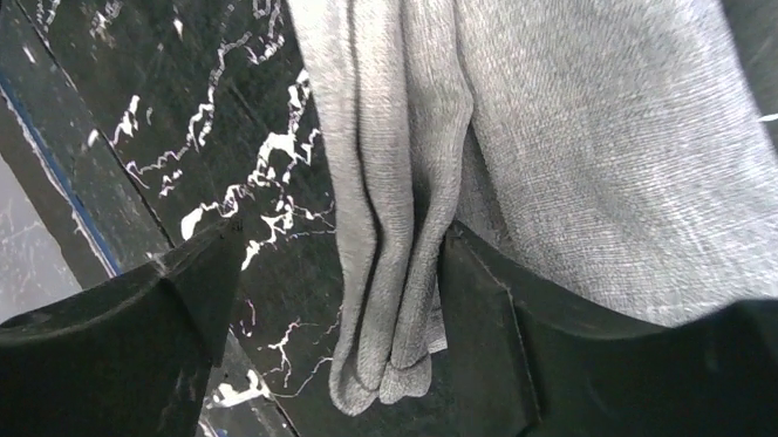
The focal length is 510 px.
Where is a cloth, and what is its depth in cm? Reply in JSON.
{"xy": [534, 104], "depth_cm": 13.3}
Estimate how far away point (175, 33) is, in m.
0.225
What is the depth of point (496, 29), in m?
0.135
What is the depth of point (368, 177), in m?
0.145
